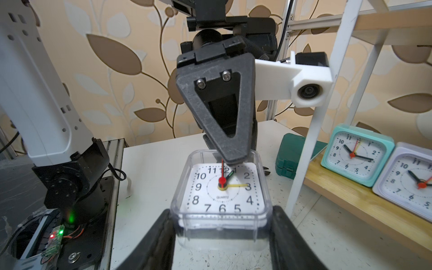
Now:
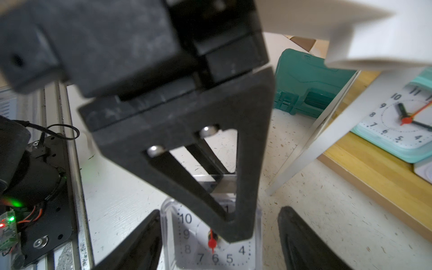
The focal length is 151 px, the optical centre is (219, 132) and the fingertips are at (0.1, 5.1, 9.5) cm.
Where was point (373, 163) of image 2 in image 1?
[344, 186]
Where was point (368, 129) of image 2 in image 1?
[336, 165]
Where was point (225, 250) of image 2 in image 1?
[233, 200]
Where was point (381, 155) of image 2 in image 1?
[350, 183]
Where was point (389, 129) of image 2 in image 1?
[348, 164]
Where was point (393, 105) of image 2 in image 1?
[342, 147]
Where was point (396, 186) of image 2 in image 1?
[361, 200]
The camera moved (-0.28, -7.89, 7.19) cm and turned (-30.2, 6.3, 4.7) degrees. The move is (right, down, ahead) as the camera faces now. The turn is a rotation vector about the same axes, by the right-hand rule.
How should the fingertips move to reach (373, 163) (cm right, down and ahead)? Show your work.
Match in image 1: (344, 186)
Lens distortion: small
With the camera's turn undone = (344, 186) rotated by (30.2, -6.3, -4.7) degrees = (316, 94)
Parallax in y = 94 − 163 = -69 px
Pixels from centre = 94 − 132 = -38 px
Depth = (focal length × move down − pixels from centre × move ahead) ÷ parallax = (151 × (-7.89) − (-38) × 7.19) ÷ (-69) = (-1191.39 − (-273.22)) ÷ (-69) = -918.17 ÷ (-69) = 13.3 cm
Right of the camera = (x − centre x) × depth ÷ focal length = (373 − 219) × 13.3 ÷ 151 = 13.6 cm
Down from the camera = (y − centre y) × depth ÷ focal length = (163 − 132) × 13.3 ÷ 151 = 2.7 cm
From the fingertips = (right, down, depth) − fingertips = (13.6, 2.7, 13.3) − (0.1, 5.1, 9.5) = (13.5, -2.4, 3.8) cm
Between the fingers? no
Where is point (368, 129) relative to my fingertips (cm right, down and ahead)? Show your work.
Match in image 1: (336, 165)
Lens distortion: small
With the camera's turn undone = (336, 165) rotated by (30.2, -6.3, -4.7) degrees = (314, 75)
Parallax in x = 314 − 368 = -54 px
Pixels from centre = 314 − 219 = 95 px
Depth = (focal length × move right − pixels from centre × move ahead) ÷ parallax = (151 × (-0.28) − 95 × 7.19) ÷ (-54) = (-42.28 − 683.05) ÷ (-54) = -725.33 ÷ (-54) = 13.4 cm
Right of the camera = (x − centre x) × depth ÷ focal length = (368 − 219) × 13.4 ÷ 151 = 13.2 cm
Down from the camera = (y − centre y) × depth ÷ focal length = (129 − 132) × 13.4 ÷ 151 = -0.3 cm
From the fingertips = (right, down, depth) − fingertips = (13.2, -0.3, 13.4) − (0.1, 5.1, 9.5) = (13.1, -5.4, 3.9) cm
Between the fingers? no
